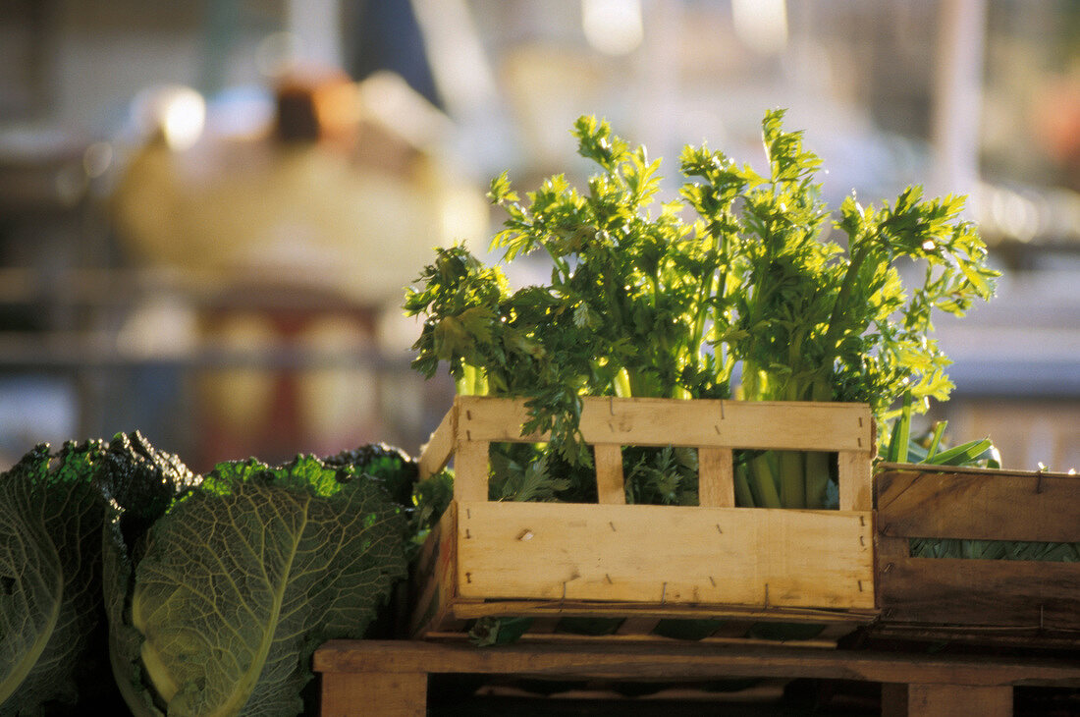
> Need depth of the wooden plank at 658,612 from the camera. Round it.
1.2 meters
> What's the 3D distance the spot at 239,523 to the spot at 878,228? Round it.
0.6 meters
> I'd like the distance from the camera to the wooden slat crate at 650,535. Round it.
1.2 meters
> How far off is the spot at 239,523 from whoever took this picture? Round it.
1.3 meters
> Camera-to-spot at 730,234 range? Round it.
1.3 meters
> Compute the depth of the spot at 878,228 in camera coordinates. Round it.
1.3 meters
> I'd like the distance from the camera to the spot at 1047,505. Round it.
1.3 meters
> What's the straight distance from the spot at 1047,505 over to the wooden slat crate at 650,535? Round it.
0.4 meters
